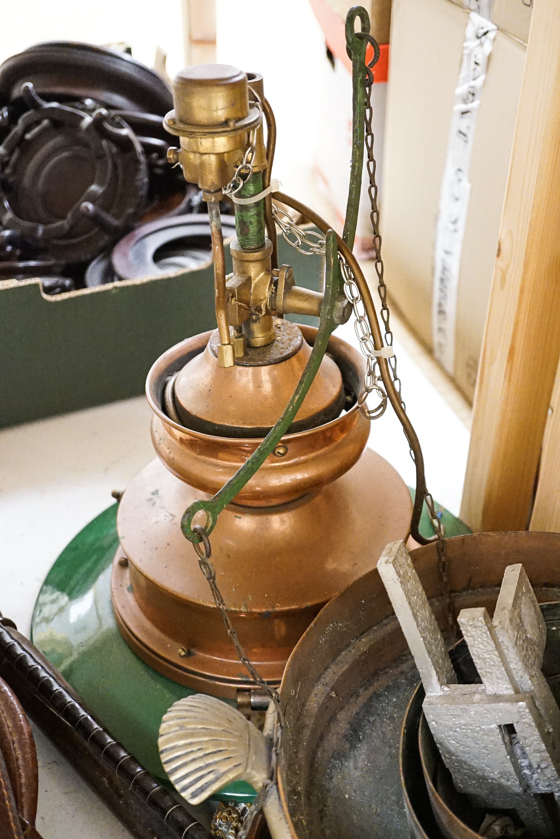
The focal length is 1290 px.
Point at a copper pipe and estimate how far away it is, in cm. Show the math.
Location: (383, 361)
Edges: (282, 192), (436, 537)
Apparent span = √((436 - 282)² + (537 - 192)²) = 378 px
Physical span ≈ 28.1 cm
Distance from the camera = focal length · physical span / apparent span = 1290 · 28.1 / 378 = 95.9 cm
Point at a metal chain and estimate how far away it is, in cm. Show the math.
Location: (388, 329)
Edges: (367, 35), (451, 622)
Apparent span = √((451 - 367)² + (622 - 35)²) = 593 px
Physical span ≈ 43.4 cm
Distance from the camera = focal length · physical span / apparent span = 1290 · 43.4 / 593 = 94.4 cm
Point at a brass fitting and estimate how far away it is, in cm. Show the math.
Location: (211, 122)
Edges: (207, 190), (214, 64)
Apparent span = √((214 - 207)² + (190 - 64)²) = 126 px
Physical span ≈ 8.4 cm
Distance from the camera = focal length · physical span / apparent span = 1290 · 8.4 / 126 = 86.0 cm
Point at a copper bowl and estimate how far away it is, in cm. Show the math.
Location: (232, 453)
Edges: (153, 433), (366, 441)
Apparent span = √((366 - 153)² + (441 - 433)²) = 213 px
Physical span ≈ 16.2 cm
Distance from the camera = focal length · physical span / apparent span = 1290 · 16.2 / 213 = 98.1 cm
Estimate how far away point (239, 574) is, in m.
1.012
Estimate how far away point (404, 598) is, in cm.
84.0
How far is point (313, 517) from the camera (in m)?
1.040
